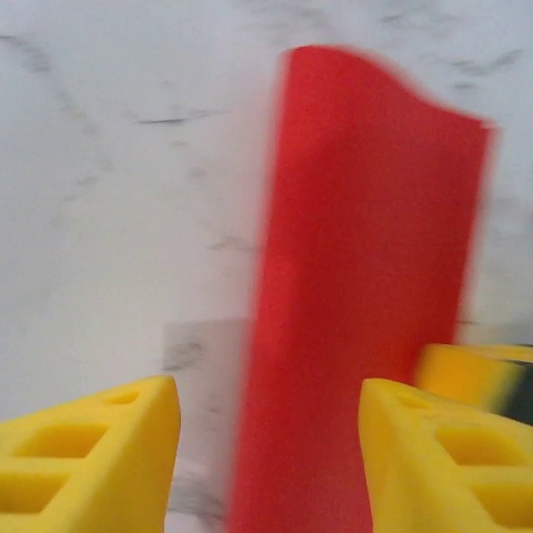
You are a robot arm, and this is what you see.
For the next grasp on the blurred red strip, shift left or shift right?
Right, that's it.

If the hand keeps moving straight where it points, how far until the fingertips are level with the blurred red strip?
Approximately 5.4 cm.

